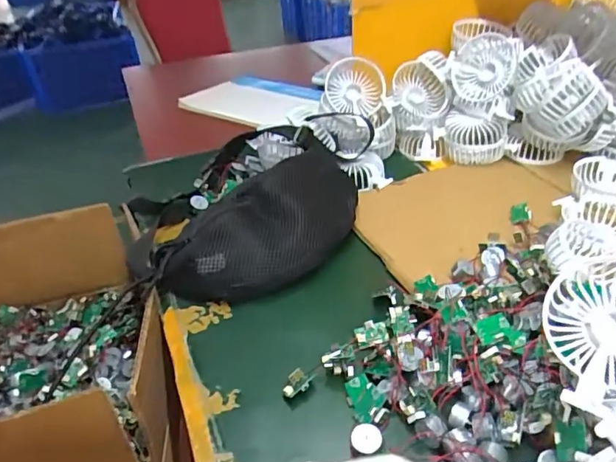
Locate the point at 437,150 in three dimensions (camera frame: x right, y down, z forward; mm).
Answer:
(201, -125, 772)

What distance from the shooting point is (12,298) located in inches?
28.49

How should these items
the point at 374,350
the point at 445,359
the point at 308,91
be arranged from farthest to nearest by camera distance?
the point at 308,91 > the point at 374,350 > the point at 445,359

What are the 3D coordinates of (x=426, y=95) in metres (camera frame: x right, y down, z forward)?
(0.188, -0.213, 0.789)

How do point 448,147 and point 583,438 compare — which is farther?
point 448,147

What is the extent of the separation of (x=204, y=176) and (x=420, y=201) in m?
0.307

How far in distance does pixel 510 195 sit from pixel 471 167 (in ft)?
0.236

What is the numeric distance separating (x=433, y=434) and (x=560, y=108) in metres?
0.492

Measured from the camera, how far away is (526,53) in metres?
0.730

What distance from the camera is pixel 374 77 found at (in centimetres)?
76.6

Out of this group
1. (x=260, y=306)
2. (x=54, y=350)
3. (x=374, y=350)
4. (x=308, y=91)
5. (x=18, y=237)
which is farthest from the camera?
(x=308, y=91)

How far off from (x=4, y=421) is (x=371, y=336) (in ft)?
1.023

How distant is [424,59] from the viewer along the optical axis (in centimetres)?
77.9

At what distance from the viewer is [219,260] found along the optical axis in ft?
1.767

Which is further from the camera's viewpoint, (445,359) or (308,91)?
(308,91)

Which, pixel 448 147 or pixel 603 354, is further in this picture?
pixel 448 147

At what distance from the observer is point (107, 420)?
16.75 inches

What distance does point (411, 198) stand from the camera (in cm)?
71.0

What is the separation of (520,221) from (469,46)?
0.940 ft

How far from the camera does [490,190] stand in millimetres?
700

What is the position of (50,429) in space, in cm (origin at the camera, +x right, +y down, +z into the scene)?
(-21.1, 16.3, 41.7)

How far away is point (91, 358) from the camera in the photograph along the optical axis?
0.605 m

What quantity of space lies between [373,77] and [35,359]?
59.1cm
